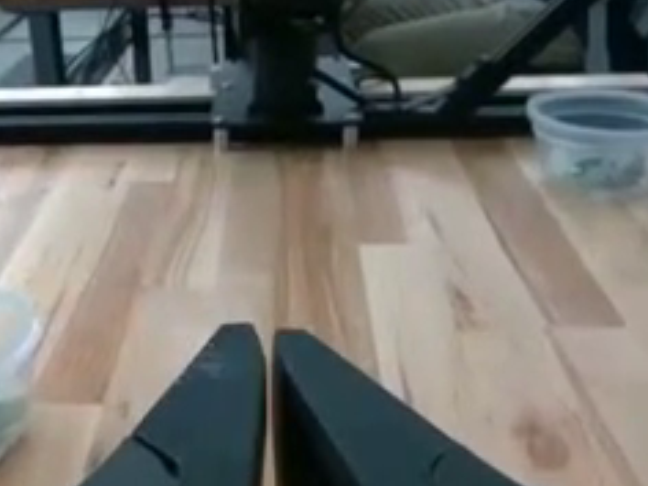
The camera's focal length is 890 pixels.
How far is the point at (468, 146) from me, looking through this camera? (in inches) Number only. -> 29.3
Measure how much further back the point at (621, 237) is relative to the point at (188, 385). (in inches) Number only. -> 19.9
Compute the depth of the point at (630, 421) in camera coordinates. (in inches) Number only. -> 16.5
Checking: how far is the point at (498, 270) from my camera right now? (in inches) Number only. -> 21.7
Estimate the distance from the camera to the point at (536, 267). (in inches) Number only. -> 21.7
How far away from the viewer does the point at (407, 245) sit? (in inches) Number only. -> 22.7
How far off is the point at (498, 270) from the point at (188, 385)? (in inches) Number only. -> 18.8
Distance between the point at (630, 421) and the point at (621, 237) please
(in inches) Number only. -> 7.9
